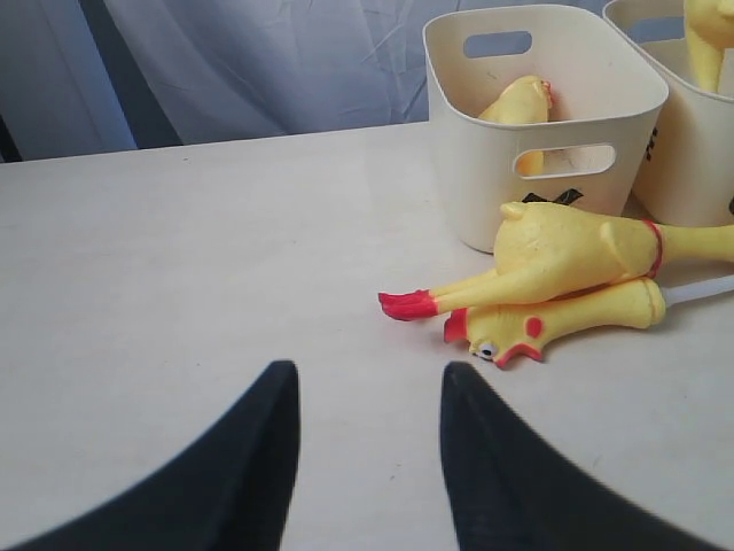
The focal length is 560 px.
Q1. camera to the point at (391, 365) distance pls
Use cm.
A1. It's roughly 44.7 cm from the lens.

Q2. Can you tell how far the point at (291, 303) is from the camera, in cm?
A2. It's 50.3 cm away.

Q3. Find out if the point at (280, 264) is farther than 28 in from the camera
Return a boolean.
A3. False

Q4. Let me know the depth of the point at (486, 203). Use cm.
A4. Close to 48.4 cm.

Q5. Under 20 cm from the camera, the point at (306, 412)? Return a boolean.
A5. False

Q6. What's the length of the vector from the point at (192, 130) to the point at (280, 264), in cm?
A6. ~59.0 cm

